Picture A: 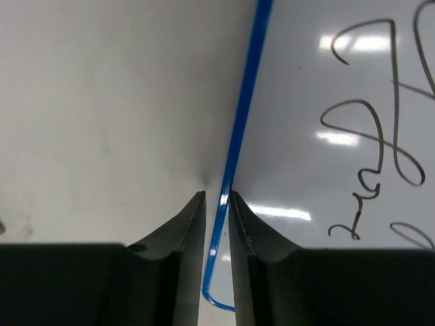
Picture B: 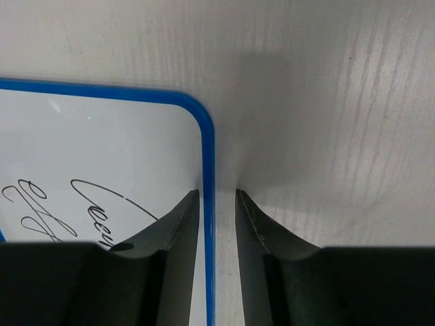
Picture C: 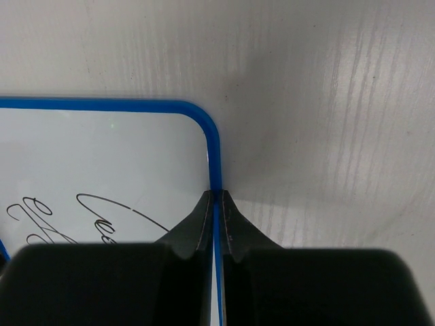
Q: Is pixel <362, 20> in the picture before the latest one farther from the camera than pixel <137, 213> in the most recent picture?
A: no
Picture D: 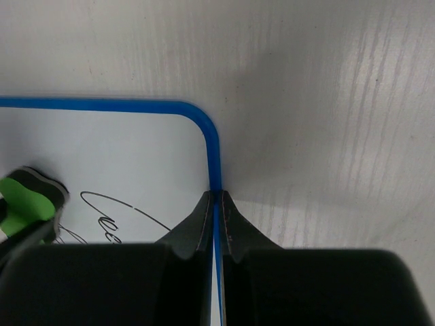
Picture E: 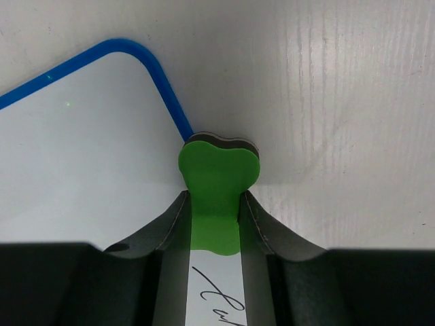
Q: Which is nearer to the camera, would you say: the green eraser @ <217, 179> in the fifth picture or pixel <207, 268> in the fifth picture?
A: the green eraser @ <217, 179> in the fifth picture
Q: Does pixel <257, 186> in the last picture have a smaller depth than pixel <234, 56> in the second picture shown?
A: no
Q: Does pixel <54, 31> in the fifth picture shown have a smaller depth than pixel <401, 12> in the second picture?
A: no
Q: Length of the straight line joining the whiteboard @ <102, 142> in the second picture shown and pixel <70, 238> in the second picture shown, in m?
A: ~0.102 m
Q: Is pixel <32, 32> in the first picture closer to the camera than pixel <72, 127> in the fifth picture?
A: yes
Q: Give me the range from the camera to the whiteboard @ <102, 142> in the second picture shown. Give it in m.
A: ~0.162 m
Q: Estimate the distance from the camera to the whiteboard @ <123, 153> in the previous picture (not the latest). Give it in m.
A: ~0.159 m
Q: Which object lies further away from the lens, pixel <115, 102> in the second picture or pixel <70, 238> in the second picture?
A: pixel <70, 238> in the second picture
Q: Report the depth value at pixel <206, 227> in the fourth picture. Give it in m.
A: ~0.095 m
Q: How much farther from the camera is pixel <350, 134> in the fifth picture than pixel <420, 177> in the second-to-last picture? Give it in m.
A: 0.020 m
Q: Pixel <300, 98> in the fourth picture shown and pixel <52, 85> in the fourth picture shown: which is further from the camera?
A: pixel <52, 85> in the fourth picture shown
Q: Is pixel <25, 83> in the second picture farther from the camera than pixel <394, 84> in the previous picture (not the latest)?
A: yes
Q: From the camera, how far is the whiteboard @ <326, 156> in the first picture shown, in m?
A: ~0.135 m
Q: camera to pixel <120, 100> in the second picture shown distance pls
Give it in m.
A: ~0.146 m
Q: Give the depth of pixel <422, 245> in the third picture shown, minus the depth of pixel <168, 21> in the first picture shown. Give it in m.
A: 0.026 m
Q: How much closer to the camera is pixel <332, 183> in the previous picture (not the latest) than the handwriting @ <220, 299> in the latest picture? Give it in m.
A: 0.078 m
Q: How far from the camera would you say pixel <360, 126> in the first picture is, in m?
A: ~0.122 m
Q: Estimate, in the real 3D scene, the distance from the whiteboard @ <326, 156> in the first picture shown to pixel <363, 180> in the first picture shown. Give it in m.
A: ~0.025 m
